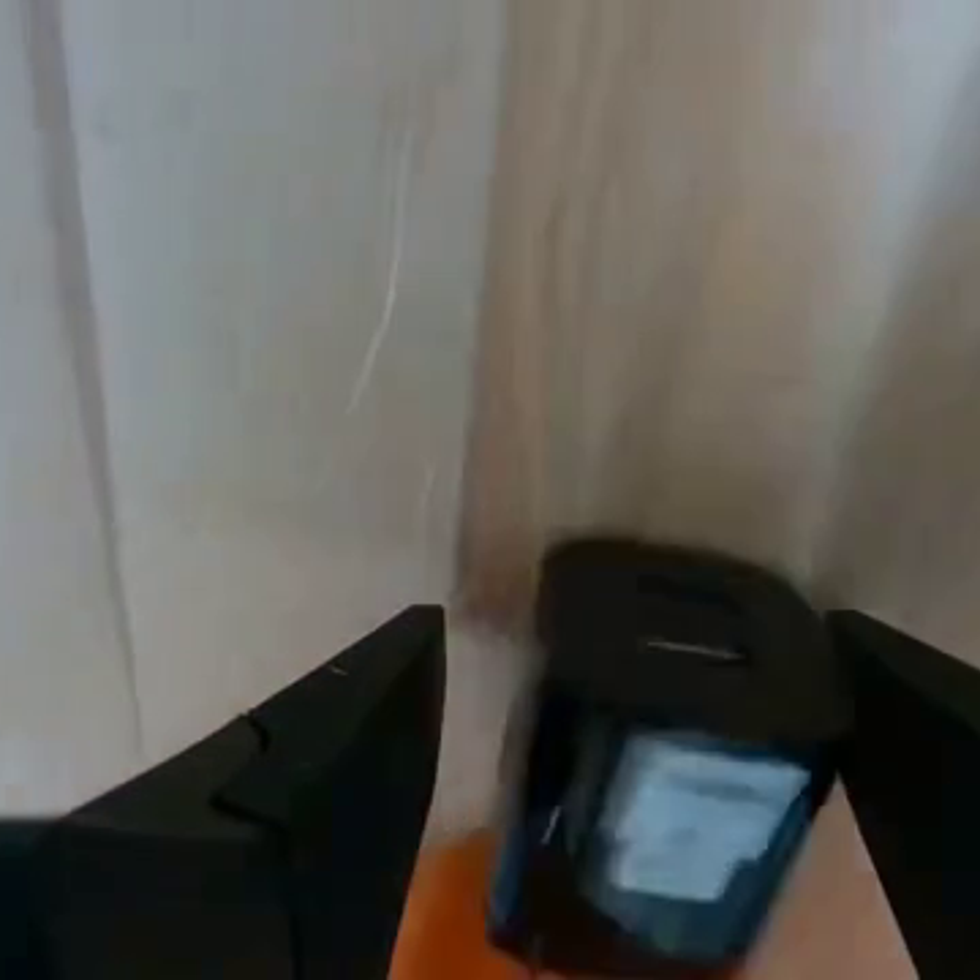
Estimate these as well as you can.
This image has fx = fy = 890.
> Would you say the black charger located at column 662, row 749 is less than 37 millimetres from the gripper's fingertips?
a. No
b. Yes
b.
